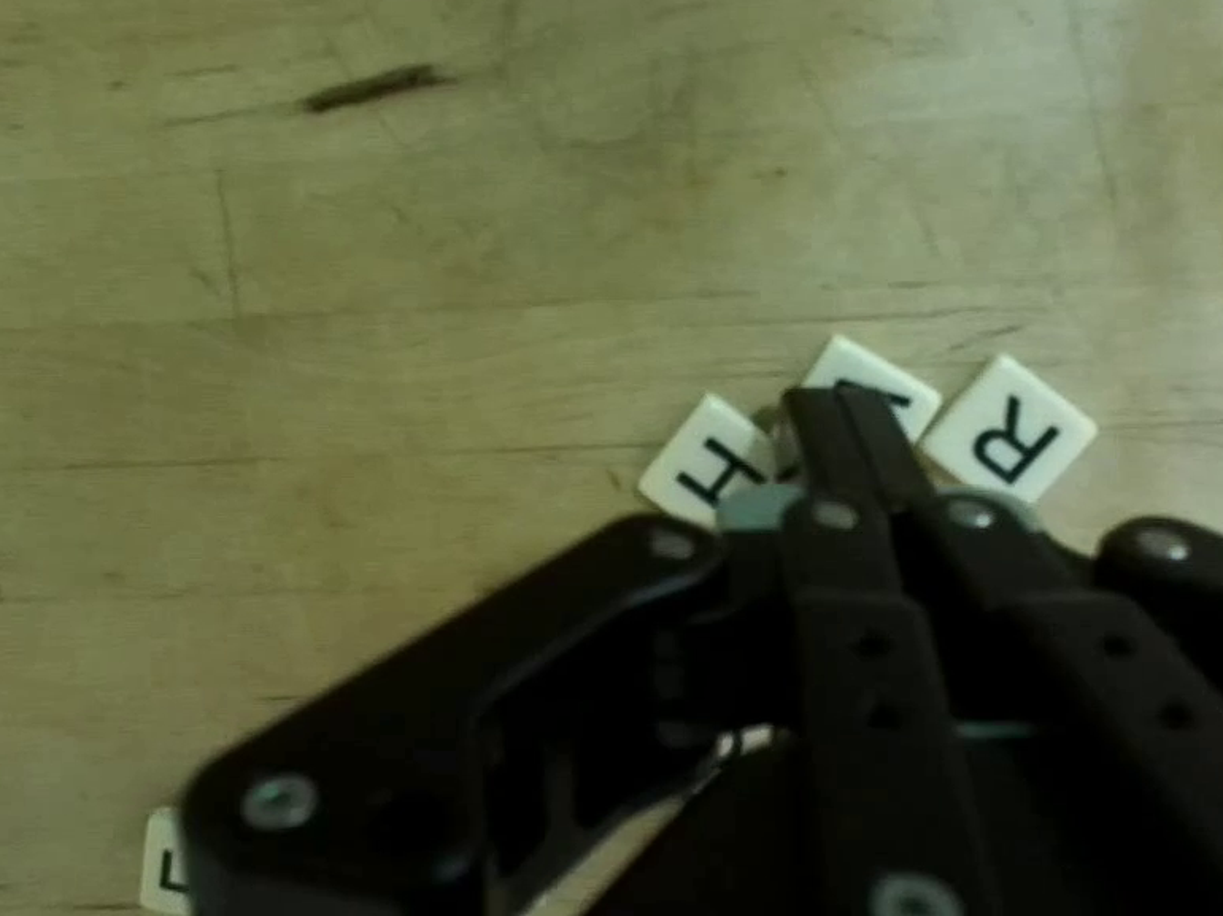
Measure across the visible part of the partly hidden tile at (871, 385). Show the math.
Physical span ≈ 1.9 cm
Opposite edges: (819, 359), (933, 416)
Span in the image = √((933 − 819)² + (416 − 359)²) = 127 px
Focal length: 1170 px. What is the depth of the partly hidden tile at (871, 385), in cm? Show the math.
Distance = focal length × physical span ÷ span in the image = 1170 × 1.9 ÷ 127 = 17.5 cm
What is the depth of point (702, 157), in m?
0.17
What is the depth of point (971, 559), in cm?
11.9
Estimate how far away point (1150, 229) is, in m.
0.17
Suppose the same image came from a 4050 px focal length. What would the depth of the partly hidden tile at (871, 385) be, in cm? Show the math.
Distance = focal length × physical span ÷ span in the image = 4050 × 1.9 ÷ 127 = 60.6 cm
